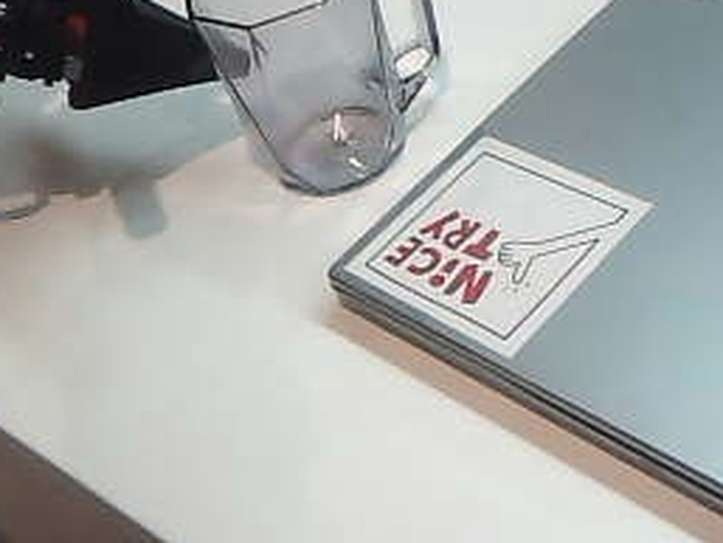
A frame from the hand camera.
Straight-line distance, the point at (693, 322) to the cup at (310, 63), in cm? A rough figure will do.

Roughly 20 cm.

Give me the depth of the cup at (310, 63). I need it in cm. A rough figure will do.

Roughly 54 cm.

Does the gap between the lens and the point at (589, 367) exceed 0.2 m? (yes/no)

Yes.

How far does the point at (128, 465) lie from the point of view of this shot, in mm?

Roughly 507 mm.

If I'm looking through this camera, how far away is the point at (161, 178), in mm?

Roughly 628 mm.

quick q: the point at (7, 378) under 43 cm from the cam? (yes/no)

No.

